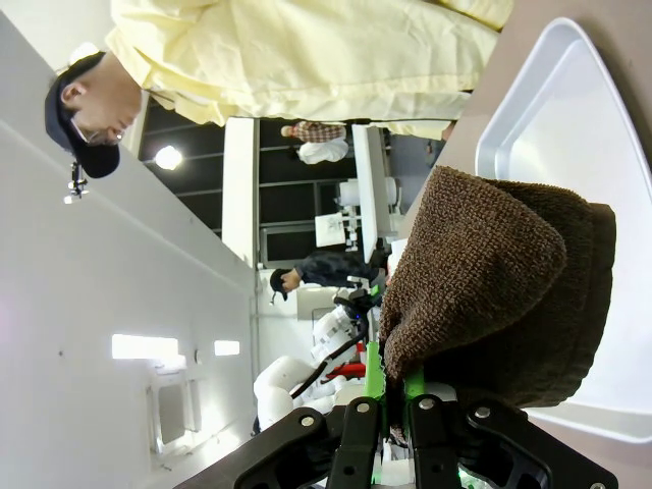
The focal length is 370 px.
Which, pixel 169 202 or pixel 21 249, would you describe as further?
pixel 169 202

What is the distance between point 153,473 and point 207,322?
6.303 ft

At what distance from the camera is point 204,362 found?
145.49 inches

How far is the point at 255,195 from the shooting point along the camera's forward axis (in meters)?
5.97

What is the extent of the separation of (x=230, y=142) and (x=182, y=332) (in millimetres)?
3757

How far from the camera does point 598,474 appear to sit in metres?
0.06

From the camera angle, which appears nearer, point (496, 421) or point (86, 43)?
point (496, 421)

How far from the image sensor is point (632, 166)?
207 millimetres

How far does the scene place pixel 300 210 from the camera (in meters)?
6.17

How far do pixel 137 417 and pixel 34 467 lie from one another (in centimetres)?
109.1

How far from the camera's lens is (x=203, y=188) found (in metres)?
5.81

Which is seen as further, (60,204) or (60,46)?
(60,46)

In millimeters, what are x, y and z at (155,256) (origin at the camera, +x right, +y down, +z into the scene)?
(-1404, 3, 2953)

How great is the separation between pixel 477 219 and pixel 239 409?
5.02 meters

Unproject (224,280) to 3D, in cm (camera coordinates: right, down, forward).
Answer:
(-124.9, 32.2, 471.9)

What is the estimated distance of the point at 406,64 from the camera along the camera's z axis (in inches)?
21.79

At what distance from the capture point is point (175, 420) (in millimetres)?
2843
